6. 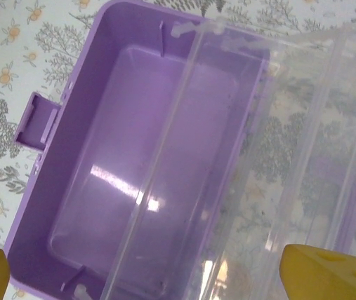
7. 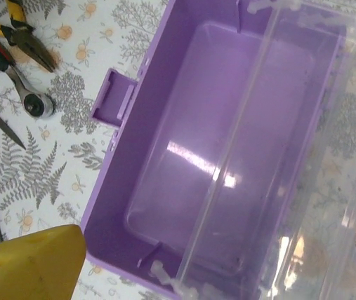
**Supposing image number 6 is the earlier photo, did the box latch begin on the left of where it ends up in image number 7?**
yes

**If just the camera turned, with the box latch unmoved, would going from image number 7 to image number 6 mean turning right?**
yes

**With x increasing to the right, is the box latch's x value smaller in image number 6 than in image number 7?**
yes

